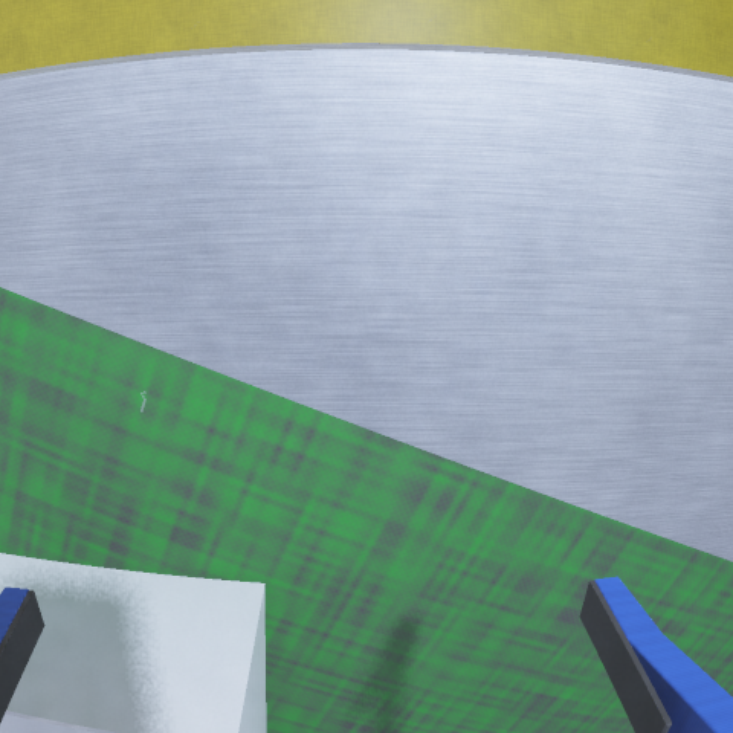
How far must I push the gripper forward so the fingertips line up with the spot at pixel [293, 564]? Reply in plain English.
Answer: The spot at pixel [293, 564] is 82 millimetres ahead.
How far must I push the gripper forward so the fingertips line up with the spot at pixel [544, 268]? Reply in plain English.
Answer: The spot at pixel [544, 268] is 78 millimetres ahead.
What up/down adjustment of the end effector, in its own frame, centers it on the spot at pixel [544, 268]? Reply in plain English.
Answer: Approximately 49 millimetres up.
Compute the lateral displacement of the spot at pixel [293, 564] from the center of the fingertips. Reply in plain English.
Answer: Roughly 4 millimetres to the left for the spot at pixel [293, 564].
how much do we shift the wrist sideways to center the fingers on the spot at pixel [544, 268]
Reply in plain English.
Answer: 64 millimetres to the right to line up with the spot at pixel [544, 268].
